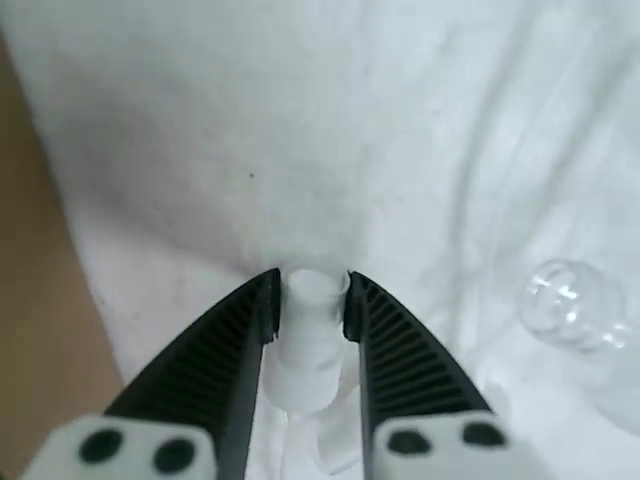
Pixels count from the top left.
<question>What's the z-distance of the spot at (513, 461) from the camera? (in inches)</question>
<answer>2.8</answer>
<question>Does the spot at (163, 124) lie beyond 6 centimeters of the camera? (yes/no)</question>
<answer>Yes</answer>
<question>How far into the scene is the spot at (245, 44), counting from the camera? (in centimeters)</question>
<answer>11.4</answer>
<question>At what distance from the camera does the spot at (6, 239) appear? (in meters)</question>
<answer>0.116</answer>
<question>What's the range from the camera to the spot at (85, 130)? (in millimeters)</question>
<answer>127</answer>
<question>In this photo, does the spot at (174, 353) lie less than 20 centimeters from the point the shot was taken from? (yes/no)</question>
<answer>Yes</answer>
